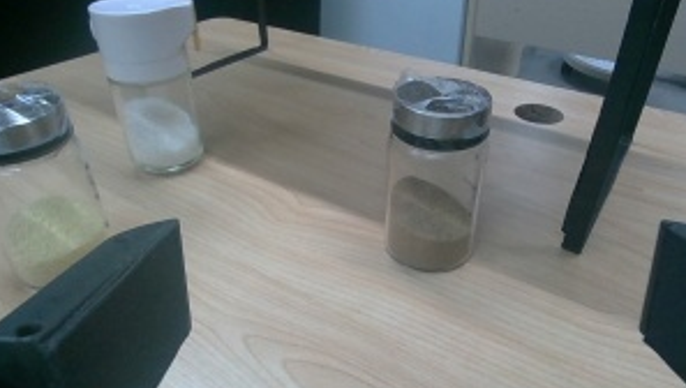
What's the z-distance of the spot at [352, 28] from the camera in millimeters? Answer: 1969 mm, roughly.
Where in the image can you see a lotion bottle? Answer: This photo doesn't show any lotion bottle.
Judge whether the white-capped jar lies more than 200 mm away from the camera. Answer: Yes
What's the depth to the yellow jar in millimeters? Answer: The camera is 295 mm from the yellow jar.
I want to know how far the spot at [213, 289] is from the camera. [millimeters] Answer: It's roughly 324 mm from the lens.
